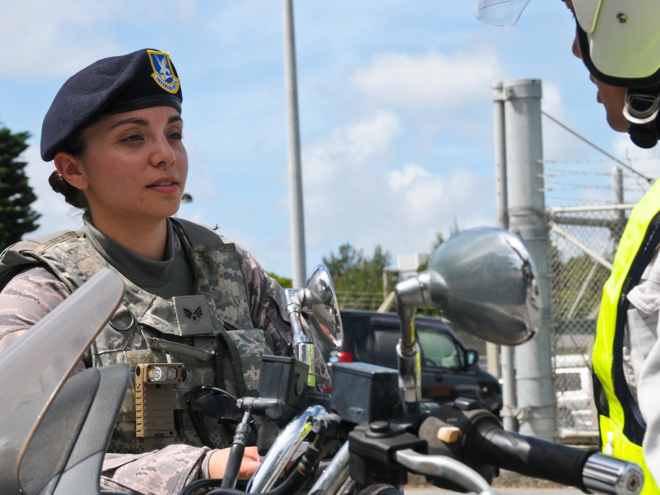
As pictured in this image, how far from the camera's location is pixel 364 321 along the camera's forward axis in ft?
32.2

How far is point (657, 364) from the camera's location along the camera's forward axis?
1.25m

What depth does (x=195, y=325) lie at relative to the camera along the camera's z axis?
7.08ft

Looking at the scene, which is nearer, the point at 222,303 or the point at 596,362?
the point at 596,362

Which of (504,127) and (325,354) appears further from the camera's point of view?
(504,127)

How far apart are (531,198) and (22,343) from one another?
19.2 feet

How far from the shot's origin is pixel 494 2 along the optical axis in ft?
6.43

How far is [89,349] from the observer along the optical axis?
1.98 meters

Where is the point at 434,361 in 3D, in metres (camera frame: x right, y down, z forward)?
(1.33, 1.44, 11.11)

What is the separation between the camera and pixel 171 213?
2.22 meters

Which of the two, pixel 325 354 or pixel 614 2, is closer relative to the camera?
pixel 614 2

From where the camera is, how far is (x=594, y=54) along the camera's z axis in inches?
65.3

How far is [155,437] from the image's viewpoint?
6.44 feet

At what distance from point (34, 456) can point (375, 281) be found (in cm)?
3403

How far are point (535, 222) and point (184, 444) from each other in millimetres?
5153

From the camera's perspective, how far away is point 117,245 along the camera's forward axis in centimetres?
222

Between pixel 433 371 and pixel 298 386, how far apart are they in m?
9.68

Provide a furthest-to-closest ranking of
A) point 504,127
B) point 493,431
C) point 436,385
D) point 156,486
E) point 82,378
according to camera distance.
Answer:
point 436,385 → point 504,127 → point 156,486 → point 82,378 → point 493,431

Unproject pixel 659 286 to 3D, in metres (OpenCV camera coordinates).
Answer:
(0.48, 0.06, 1.30)

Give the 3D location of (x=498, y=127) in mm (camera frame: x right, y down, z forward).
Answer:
(1274, -909, 6692)

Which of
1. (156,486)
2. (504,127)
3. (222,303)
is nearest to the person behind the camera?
(156,486)

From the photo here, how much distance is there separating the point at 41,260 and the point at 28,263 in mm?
36

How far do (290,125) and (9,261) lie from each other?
6.70 m
